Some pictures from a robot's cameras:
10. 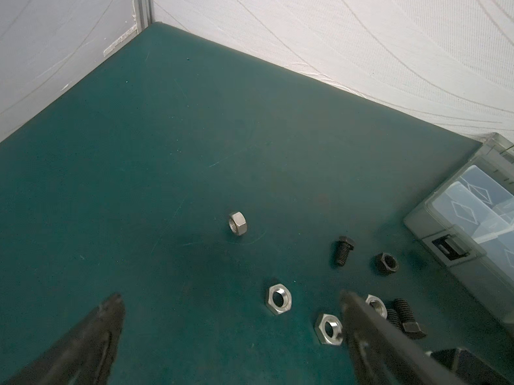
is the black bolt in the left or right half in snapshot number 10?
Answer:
right
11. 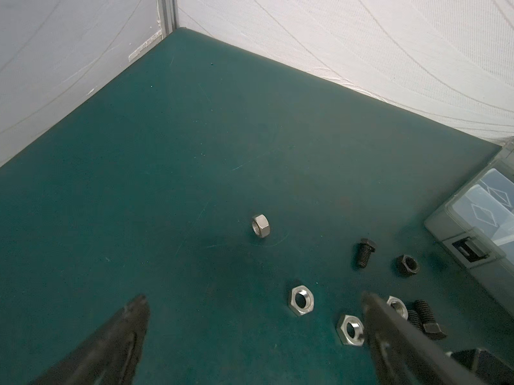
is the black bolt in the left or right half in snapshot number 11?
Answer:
right
